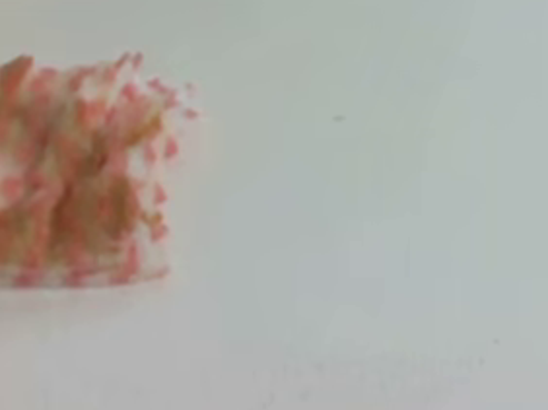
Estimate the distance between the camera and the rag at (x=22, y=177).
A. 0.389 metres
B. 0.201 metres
A. 0.389 metres
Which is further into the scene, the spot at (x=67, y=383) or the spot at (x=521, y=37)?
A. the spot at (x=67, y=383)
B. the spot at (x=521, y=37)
B. the spot at (x=521, y=37)
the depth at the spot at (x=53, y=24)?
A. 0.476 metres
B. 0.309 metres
A. 0.476 metres
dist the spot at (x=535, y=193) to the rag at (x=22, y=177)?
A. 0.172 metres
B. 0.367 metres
A. 0.172 metres
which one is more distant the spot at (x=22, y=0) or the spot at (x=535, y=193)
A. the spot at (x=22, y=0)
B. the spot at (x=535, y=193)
A. the spot at (x=22, y=0)
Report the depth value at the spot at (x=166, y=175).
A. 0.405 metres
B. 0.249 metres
A. 0.405 metres
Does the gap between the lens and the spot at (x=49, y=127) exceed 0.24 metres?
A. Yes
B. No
A. Yes
